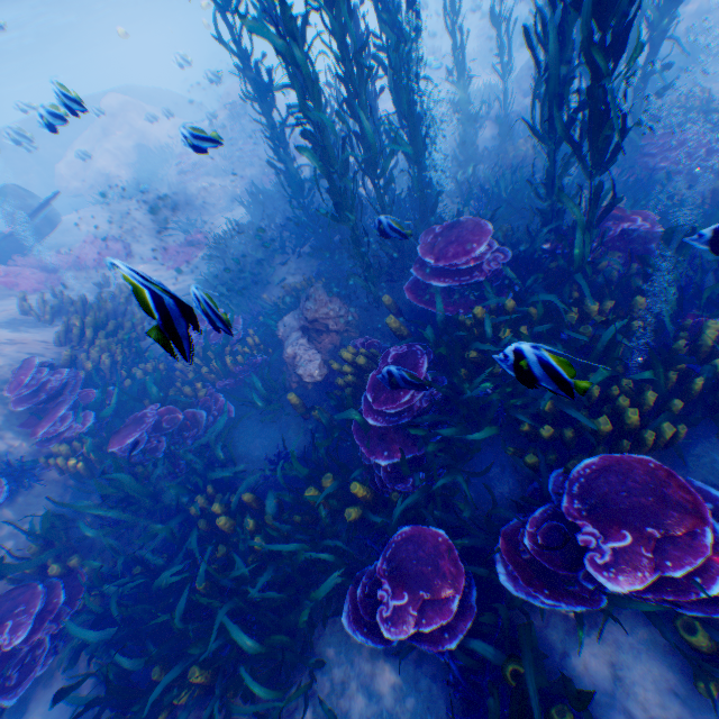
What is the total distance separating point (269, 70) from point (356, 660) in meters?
9.50

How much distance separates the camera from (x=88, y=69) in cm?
6300

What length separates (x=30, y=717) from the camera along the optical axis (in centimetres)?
431

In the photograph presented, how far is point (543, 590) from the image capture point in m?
3.15

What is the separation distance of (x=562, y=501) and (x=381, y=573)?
6.07ft

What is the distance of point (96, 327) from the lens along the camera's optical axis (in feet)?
26.7

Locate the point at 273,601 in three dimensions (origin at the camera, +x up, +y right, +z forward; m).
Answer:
(-2.70, -0.96, 4.00)

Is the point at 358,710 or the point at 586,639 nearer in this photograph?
the point at 586,639

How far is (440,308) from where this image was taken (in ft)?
17.5

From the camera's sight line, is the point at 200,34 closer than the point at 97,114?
No

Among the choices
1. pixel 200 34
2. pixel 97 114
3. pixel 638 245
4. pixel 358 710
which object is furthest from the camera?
pixel 200 34

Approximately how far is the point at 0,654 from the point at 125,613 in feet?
5.92

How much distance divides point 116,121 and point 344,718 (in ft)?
96.1

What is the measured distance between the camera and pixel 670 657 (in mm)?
2992

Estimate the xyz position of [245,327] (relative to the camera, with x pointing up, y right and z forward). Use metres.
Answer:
(0.77, -2.73, 8.60)

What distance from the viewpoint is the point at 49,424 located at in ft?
20.1

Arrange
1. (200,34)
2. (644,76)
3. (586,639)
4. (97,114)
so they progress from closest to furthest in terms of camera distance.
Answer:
(586,639)
(644,76)
(97,114)
(200,34)

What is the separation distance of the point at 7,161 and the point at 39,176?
5.80ft

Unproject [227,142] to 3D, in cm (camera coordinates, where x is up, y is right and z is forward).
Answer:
(1187, -721, 1962)

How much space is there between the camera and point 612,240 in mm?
5215

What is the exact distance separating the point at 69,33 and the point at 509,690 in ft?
197

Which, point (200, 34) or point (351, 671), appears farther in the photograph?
point (200, 34)

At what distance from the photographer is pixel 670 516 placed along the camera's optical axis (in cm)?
284
